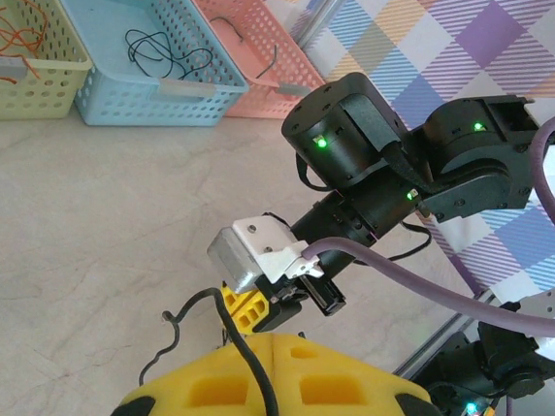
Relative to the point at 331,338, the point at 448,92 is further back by 335 mm.
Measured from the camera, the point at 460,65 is 763 mm away.
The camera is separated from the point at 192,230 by 427 mm.
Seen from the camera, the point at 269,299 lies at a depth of 272 mm.
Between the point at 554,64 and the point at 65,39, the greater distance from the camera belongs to the point at 554,64.
